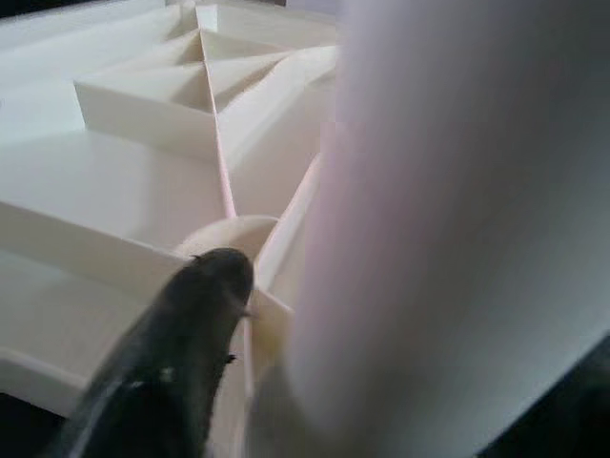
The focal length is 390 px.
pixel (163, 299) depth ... 0.071 meters
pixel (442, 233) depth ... 0.065 meters
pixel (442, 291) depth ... 0.064 meters
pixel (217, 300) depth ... 0.074 meters
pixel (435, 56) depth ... 0.059 meters
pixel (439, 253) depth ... 0.065 meters
